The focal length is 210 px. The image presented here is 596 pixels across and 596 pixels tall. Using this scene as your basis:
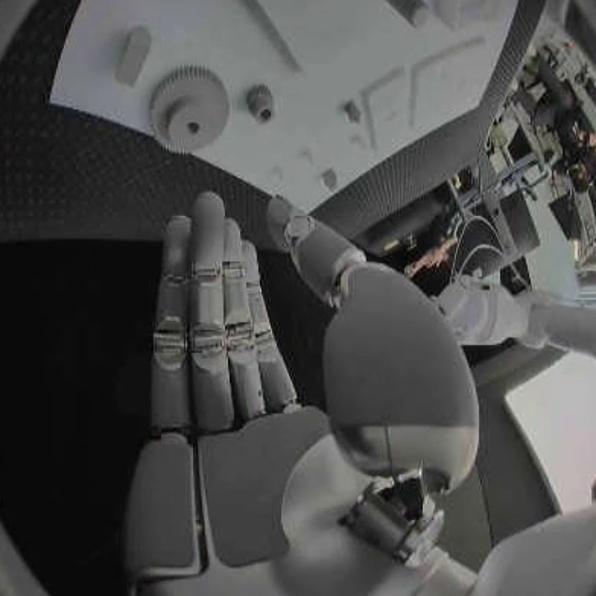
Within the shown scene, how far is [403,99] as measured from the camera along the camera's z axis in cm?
18.4

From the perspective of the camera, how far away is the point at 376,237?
4.347 ft

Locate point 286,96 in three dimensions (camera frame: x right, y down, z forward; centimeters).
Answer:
(-1.1, -14.5, 15.0)

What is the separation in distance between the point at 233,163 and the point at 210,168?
25 mm

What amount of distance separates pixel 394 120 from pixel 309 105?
0.447 feet

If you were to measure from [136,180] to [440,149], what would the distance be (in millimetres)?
538

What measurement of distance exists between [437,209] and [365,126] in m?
1.316

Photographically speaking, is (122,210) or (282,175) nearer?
(122,210)

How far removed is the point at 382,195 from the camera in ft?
1.553

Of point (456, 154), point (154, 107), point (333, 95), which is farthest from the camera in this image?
point (456, 154)

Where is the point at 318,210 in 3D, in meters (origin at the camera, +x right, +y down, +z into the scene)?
(0.042, -0.145, 0.410)

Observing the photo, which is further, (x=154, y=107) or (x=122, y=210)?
(x=122, y=210)

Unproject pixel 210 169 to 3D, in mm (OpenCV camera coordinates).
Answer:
(-96, -112, 196)

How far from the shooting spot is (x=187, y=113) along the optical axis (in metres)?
0.111

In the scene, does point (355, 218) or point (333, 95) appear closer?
point (333, 95)

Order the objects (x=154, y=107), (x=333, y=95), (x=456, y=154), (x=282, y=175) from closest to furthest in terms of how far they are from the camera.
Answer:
1. (x=154, y=107)
2. (x=333, y=95)
3. (x=282, y=175)
4. (x=456, y=154)

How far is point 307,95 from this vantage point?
0.512 feet

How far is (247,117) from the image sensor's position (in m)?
0.156

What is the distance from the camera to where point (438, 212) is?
3.845ft

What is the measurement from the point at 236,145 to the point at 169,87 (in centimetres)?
8.8

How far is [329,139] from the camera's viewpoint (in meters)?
0.224

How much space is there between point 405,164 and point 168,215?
17.28 inches

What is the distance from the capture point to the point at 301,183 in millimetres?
293
